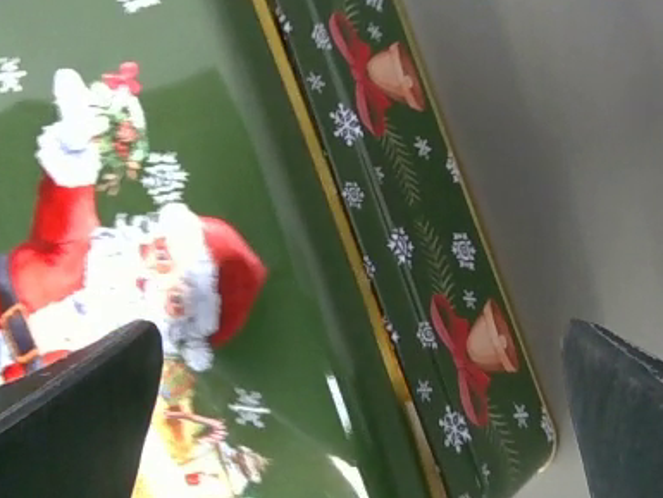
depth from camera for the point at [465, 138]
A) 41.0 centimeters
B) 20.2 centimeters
B)

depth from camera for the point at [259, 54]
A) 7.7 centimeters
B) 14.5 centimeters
B)

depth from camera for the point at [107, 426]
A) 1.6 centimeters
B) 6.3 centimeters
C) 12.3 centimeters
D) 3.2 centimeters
C)

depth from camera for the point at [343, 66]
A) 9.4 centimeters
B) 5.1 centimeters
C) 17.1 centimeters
C)

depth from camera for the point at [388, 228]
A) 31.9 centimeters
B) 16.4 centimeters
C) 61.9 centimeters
B)

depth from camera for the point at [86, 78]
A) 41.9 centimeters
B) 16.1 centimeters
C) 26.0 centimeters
B)

